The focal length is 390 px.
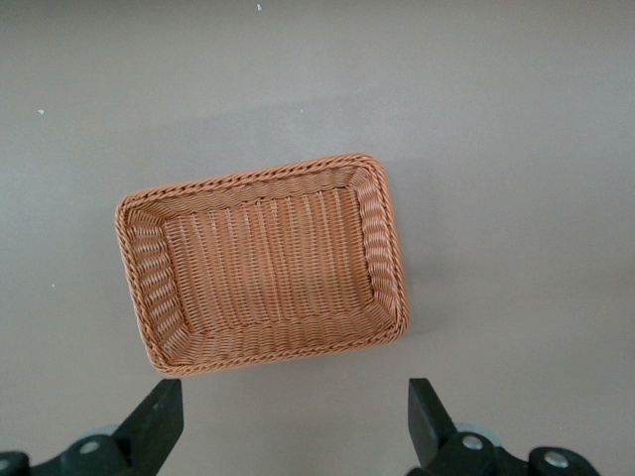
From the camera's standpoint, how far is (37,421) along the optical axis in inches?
22.81

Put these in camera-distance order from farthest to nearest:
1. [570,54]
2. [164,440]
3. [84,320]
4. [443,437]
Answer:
[84,320]
[570,54]
[164,440]
[443,437]

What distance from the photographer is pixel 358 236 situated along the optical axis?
1.766 ft

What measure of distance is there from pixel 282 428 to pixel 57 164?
501 millimetres

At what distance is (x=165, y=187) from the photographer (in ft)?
1.553

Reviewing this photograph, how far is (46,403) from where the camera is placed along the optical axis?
576mm

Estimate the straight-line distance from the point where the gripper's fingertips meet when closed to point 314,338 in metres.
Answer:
0.355

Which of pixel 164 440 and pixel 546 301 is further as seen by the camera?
pixel 546 301

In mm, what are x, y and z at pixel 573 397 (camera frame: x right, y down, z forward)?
(373, 228, 562)

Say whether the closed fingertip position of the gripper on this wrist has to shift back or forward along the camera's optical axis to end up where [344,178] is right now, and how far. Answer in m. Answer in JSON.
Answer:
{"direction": "forward", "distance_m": 0.343}

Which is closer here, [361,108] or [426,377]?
[361,108]

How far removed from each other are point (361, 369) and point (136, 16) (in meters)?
0.579

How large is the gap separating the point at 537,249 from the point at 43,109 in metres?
0.714

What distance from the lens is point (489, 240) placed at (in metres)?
0.537

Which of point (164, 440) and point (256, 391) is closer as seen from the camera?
point (164, 440)

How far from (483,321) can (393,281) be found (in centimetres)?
17.2

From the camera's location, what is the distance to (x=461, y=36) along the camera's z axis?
0.506 m

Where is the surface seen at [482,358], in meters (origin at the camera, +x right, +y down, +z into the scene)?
(0.236, 0.169, 0.557)

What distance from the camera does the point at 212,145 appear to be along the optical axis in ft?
1.731

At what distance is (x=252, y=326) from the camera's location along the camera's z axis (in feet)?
1.815

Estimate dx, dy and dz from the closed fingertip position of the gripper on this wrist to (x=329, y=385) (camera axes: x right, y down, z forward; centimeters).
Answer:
(2.4, 14.8, 40.1)

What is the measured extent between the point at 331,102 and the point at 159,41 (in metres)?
0.246

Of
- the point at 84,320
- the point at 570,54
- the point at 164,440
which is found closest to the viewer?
the point at 164,440

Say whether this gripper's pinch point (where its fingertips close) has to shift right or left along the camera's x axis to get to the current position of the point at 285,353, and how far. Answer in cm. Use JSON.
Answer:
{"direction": "left", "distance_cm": 3.5}

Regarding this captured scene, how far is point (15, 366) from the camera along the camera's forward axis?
22.43 inches

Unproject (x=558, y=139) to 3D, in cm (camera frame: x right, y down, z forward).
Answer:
(32.4, -14.0, 51.9)

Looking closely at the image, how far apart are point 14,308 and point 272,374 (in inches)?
15.38
